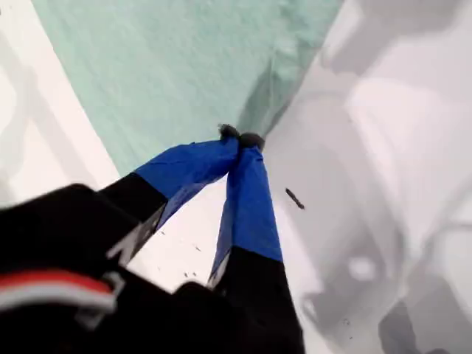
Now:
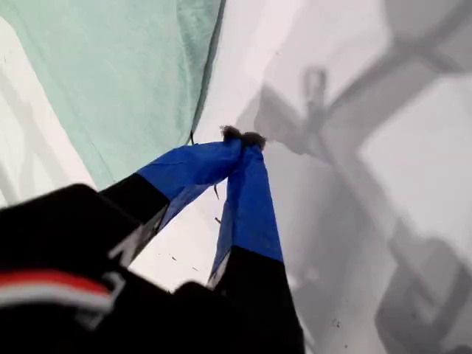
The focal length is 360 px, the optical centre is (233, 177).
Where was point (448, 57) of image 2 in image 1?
out of view
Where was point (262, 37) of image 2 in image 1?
[353, 96]
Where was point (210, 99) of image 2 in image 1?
[279, 126]
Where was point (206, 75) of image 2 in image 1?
[281, 105]
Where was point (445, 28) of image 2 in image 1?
out of view
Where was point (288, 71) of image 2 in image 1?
[370, 130]
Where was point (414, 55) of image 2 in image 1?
out of view
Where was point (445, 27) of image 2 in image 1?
out of view
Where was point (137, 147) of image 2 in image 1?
hidden
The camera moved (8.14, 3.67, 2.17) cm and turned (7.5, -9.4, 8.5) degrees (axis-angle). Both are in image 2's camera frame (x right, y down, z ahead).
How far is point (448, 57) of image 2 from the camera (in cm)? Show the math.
In image 1: out of view, so can't triangulate
Estimated depth ≈ 12.5 cm
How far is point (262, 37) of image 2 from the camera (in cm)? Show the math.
In image 1: (353, 96)
Lens distortion: small
With the camera's turn undone = (353, 96) rotated by (-7.5, 9.4, -8.5) degrees = (408, 119)
Disparity in x = 408 − 262 = 146 px
Pixels from centre = 408 − 233 = 175 px
Depth = (focal length × move right − pixels from centre × move ahead) ÷ disparity = (360 × 8.14 − 175 × 2.17) ÷ 146 = (2930.4 − 379.75) ÷ 146 = 2550.65 ÷ 146 = 17.5 cm
